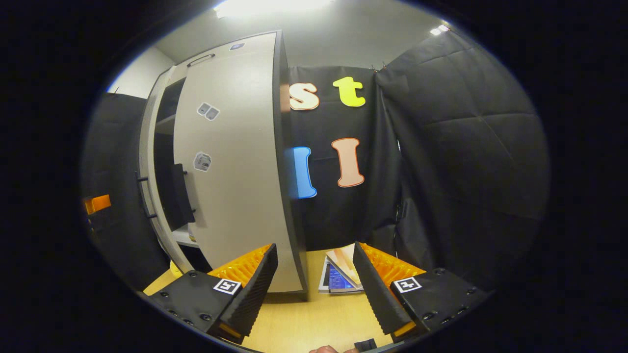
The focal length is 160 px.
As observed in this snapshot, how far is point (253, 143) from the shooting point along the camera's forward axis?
282 millimetres

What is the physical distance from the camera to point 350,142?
2.800 feet

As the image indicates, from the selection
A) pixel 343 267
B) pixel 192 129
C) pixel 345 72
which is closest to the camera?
pixel 192 129

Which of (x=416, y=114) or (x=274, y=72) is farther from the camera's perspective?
(x=416, y=114)

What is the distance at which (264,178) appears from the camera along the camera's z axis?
11.69 inches

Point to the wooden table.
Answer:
(304,323)

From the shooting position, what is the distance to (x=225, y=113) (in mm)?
257

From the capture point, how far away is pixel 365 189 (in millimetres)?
888

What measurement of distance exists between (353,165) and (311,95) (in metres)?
0.544

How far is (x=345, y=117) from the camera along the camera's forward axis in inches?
33.45

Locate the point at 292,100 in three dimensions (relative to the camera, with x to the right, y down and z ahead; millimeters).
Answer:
(-129, -532, 809)

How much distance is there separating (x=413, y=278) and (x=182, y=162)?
406 millimetres

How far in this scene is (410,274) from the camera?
7.3cm

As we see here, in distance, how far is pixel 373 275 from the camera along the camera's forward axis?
0.083 m

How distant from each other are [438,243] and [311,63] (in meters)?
1.518

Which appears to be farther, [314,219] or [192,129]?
[314,219]

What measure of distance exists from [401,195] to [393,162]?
24.6 cm

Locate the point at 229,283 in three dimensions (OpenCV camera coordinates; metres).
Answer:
(-0.051, 0.070, 0.063)
